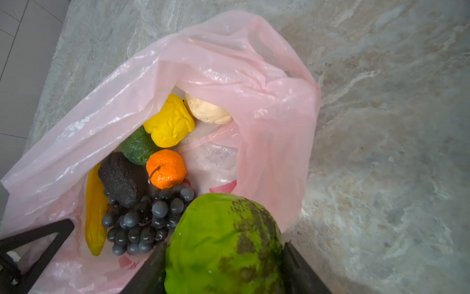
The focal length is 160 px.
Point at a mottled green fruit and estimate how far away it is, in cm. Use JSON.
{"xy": [224, 251], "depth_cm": 6.6}
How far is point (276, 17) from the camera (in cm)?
25.6
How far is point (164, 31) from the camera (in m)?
0.321
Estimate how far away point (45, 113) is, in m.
0.399
